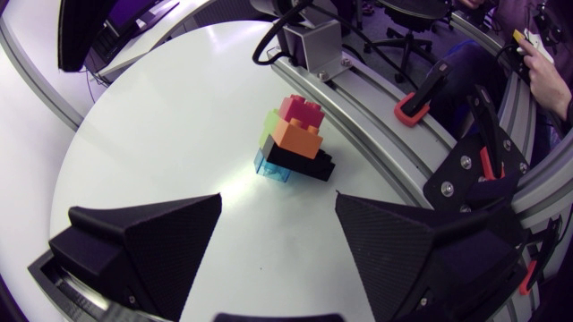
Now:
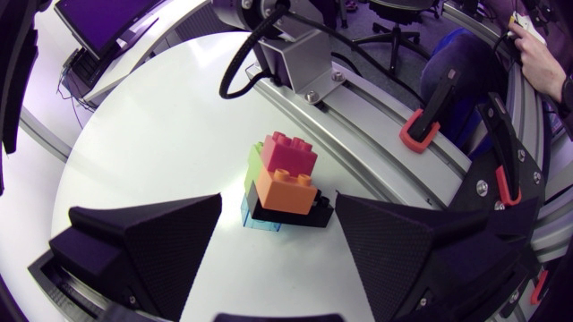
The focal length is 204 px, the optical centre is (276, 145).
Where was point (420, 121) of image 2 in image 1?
[411, 100]
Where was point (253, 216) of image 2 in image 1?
[268, 160]
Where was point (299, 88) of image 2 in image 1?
[313, 69]
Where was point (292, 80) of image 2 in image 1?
[307, 61]
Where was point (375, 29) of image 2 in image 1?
[389, 33]
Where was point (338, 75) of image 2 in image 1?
[346, 61]
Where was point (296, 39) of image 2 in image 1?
[316, 27]
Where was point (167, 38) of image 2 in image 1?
[185, 23]
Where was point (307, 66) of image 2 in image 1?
[321, 51]
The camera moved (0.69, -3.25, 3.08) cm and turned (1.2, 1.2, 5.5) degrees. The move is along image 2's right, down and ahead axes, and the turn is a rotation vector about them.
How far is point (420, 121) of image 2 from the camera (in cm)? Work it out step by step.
Match in image 1: (411, 100)
Lens distortion: too large to triangulate
Estimated depth ≈ 13.6 cm
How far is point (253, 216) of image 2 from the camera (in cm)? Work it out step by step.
Match in image 1: (268, 160)
Lens distortion: small
With the camera's turn undone = (268, 160) rotated by (-1.2, -1.2, -5.5) degrees = (265, 165)
Disparity in y = 165 - 216 = -51 px
Pixels from centre = 165 - 145 = 20 px
Depth = (focal length × move down - pixels from centre × move ahead) / disparity = (204 × (-3.25) - 20 × 3.08) / (-51) = (-663 - 61.6) / (-51) = -724.6 / (-51) = 14.2 cm
